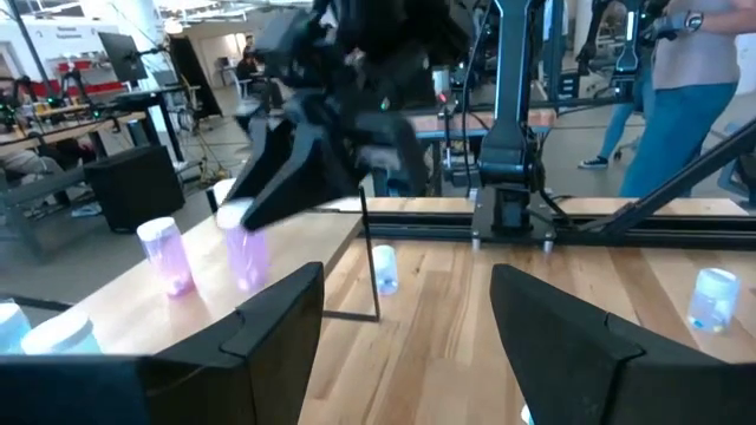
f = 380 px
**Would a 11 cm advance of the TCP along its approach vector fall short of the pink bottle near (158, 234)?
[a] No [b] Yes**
[b] Yes

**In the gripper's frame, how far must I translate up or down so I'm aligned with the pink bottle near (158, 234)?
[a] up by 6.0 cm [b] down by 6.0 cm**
[b] down by 6.0 cm

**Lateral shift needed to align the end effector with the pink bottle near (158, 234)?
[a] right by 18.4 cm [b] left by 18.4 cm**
[b] left by 18.4 cm

